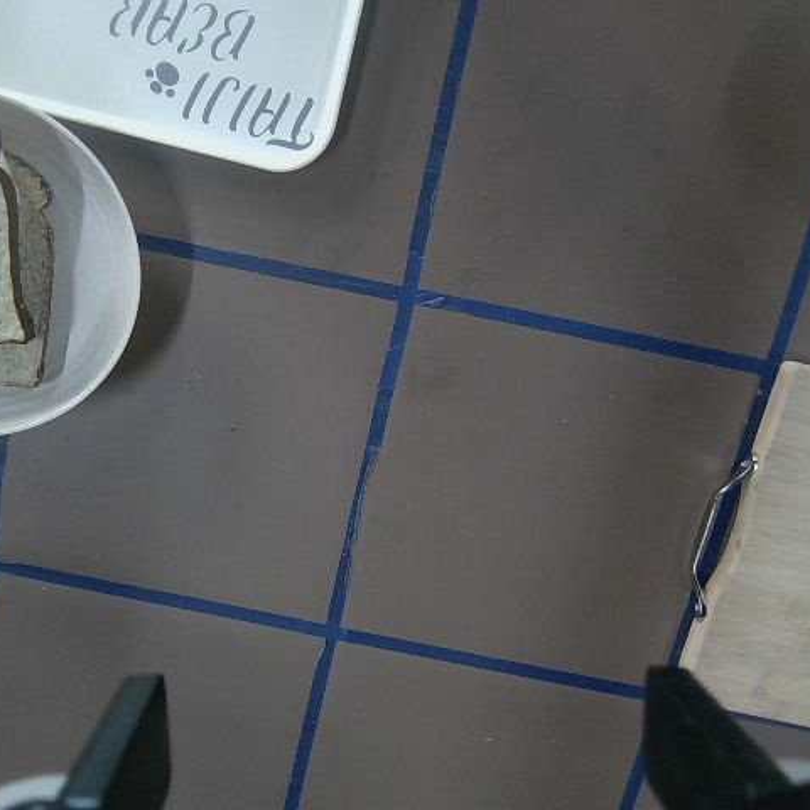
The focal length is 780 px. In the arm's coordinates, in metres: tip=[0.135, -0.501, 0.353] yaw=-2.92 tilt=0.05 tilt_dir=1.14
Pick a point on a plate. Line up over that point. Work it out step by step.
Plate: at (97, 257)
Going straight down, the gripper lands at: (377, 413)
Offset right in the picture: about -0.171 m
Offset up in the picture: about 0.104 m
Picture right, in the arm's axes = (cos(yaw), sin(yaw)) = (cos(-2.92), sin(-2.92)) = (-0.976, -0.220)
Picture up, in the arm's axes = (-sin(yaw), cos(yaw)) = (0.220, -0.976)
Move = offset right * picture right + offset up * picture up = -0.171 * (-0.976, -0.220) + 0.104 * (0.220, -0.976) = (0.190, -0.064) m
New position = tip + move = (0.135, -0.501) + (0.190, -0.064) = (0.325, -0.565) m
Length of the move = sqrt(0.190^2 + (-0.064)^2) = 0.200 m
Lined up to begin with (within 0.02 m)? 0.200 >= 0.02, so no
